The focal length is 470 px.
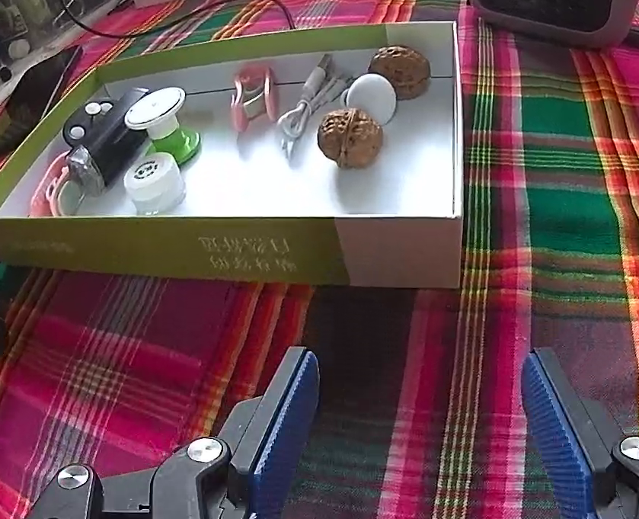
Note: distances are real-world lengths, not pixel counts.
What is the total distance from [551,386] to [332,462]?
6.8 centimetres

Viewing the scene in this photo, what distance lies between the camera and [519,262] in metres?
0.156

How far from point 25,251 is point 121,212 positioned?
0.180 ft

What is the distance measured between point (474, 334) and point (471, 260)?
31mm

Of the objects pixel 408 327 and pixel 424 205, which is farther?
pixel 424 205

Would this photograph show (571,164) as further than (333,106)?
No

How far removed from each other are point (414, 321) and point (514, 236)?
2.05 inches

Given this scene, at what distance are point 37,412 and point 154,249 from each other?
0.086m

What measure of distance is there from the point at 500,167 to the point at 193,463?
0.170m

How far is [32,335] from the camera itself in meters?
0.186

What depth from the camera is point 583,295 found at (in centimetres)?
14.2

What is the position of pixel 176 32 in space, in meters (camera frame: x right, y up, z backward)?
(-0.141, 0.204, -0.385)

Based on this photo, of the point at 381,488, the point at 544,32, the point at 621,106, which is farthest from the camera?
the point at 544,32

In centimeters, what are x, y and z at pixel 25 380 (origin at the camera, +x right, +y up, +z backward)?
(-13.0, -5.2, -17.0)

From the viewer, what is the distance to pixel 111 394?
158mm

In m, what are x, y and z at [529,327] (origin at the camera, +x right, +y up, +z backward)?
(0.067, -0.023, -0.140)

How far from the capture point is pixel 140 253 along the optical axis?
17.4 cm

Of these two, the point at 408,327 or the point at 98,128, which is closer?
the point at 408,327

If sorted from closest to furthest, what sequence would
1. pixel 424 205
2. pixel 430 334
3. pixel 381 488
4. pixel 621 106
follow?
pixel 381 488 → pixel 430 334 → pixel 424 205 → pixel 621 106

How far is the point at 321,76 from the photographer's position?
0.235m

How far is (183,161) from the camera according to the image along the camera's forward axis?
0.232m

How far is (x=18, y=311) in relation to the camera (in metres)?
0.197

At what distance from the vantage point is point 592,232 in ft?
0.516
